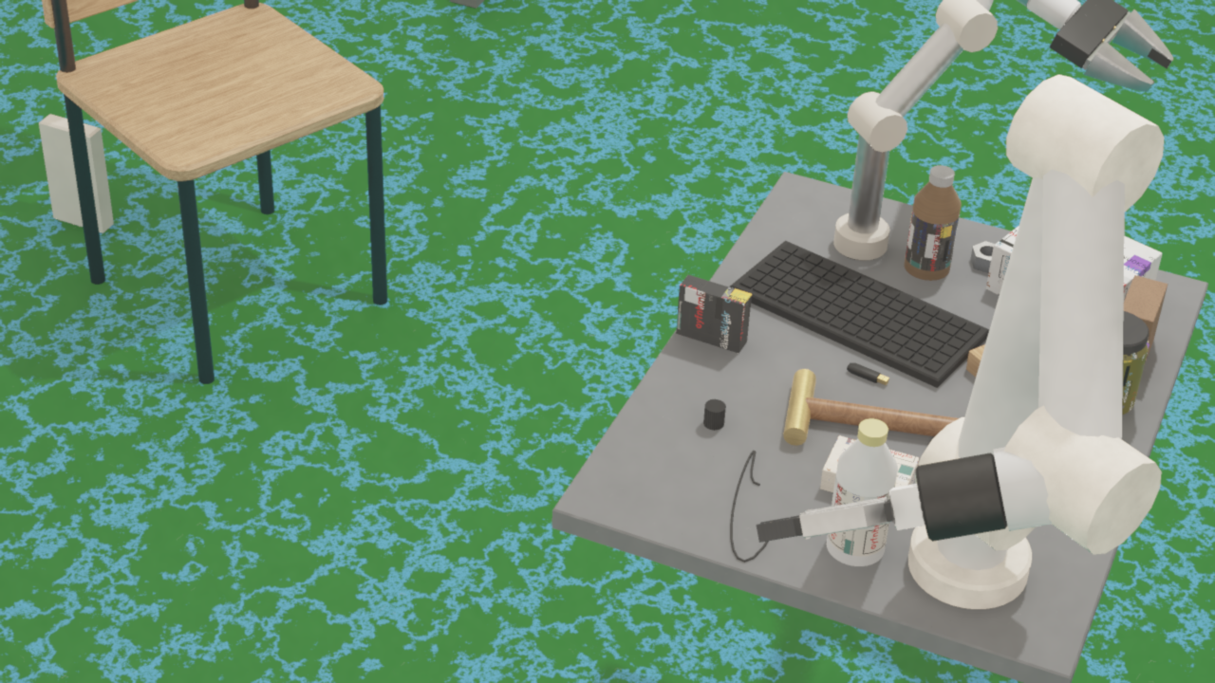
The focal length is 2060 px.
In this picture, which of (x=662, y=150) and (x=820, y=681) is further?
(x=662, y=150)

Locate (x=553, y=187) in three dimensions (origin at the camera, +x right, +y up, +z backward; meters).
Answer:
(-0.109, 0.315, -4.198)

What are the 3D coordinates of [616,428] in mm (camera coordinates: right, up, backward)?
(10, -101, -2383)

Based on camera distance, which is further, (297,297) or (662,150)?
(662,150)

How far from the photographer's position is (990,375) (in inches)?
80.50

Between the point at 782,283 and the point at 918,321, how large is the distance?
0.582ft

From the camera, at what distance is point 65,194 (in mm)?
3989

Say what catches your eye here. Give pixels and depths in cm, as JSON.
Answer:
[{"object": "plug", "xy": [867, 374], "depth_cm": 246.4}, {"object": "bottle", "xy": [859, 483], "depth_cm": 214.6}]

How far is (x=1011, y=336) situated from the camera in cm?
201.0

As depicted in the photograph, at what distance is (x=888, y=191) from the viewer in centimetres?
423.3

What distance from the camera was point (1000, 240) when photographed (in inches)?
102.04

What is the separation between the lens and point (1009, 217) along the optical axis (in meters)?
4.172

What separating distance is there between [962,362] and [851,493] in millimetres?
410

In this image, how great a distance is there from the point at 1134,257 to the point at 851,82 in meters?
2.060

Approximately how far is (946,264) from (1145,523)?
1.038 meters

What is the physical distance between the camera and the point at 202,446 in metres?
3.528

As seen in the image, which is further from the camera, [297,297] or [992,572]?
[297,297]

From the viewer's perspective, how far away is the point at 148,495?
3.425 m
